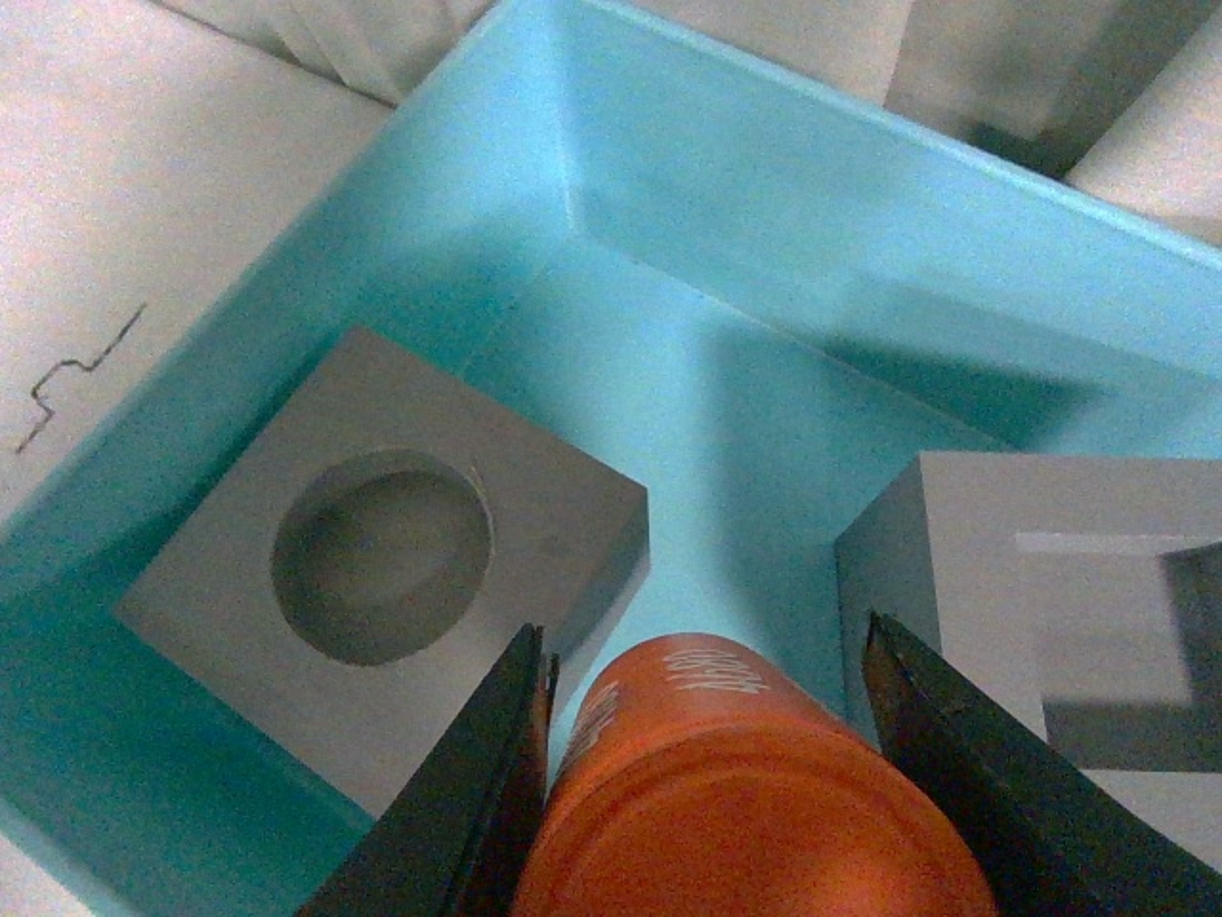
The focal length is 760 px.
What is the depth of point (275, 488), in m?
0.185
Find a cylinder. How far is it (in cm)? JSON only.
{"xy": [736, 822], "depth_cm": 6.9}
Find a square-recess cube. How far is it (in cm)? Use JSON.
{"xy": [1070, 631], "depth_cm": 17.0}
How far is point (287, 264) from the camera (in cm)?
19.6
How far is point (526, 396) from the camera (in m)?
0.283
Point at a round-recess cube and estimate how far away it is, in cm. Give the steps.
Position in the image: (382, 574)
Endpoints: (271, 738), (519, 418)
Size in pixels = √((519 − 271)² + (738 − 418)²) = 405 px
Physical size ≈ 9.1 cm
Depth = focal length × physical size ÷ size in pixels = 760 × 9.1 ÷ 405 = 17.1 cm
